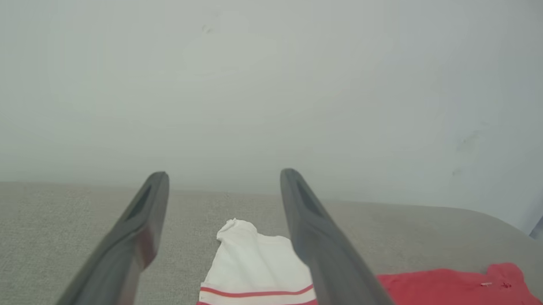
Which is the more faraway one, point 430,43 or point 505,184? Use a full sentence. Depth comparison of point 430,43 and point 505,184: the farther is point 505,184.
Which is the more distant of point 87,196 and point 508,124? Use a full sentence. Out of point 87,196 and point 508,124, the one further from the camera is point 508,124.
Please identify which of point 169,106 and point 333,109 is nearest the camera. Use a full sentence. Point 169,106 and point 333,109 differ in depth, and the closer of them is point 169,106.
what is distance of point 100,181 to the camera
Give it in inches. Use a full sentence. Relative to the camera, point 100,181 sits at a depth of 22.7 inches.
